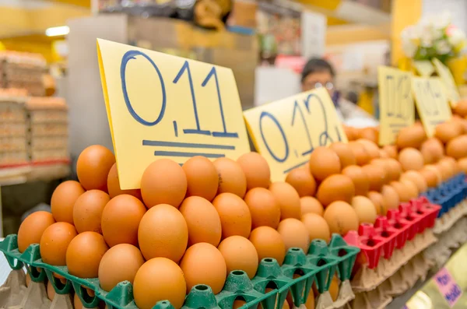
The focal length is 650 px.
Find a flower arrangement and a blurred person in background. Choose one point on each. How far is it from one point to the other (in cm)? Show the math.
Flower arrangement: at (433, 39), depth ≈ 269.7 cm
Blurred person in background: at (326, 80), depth ≈ 333.6 cm
Difference across the image ≈ 37.0 cm
Depth difference = 333.6 - 269.7 = 63.9 cm
Total distance = √(difference across the image² + depth difference²) = √(37.0² + 63.9²) = 73.8 cm
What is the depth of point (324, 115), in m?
1.598
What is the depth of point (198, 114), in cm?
123.6
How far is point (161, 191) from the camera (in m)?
1.045
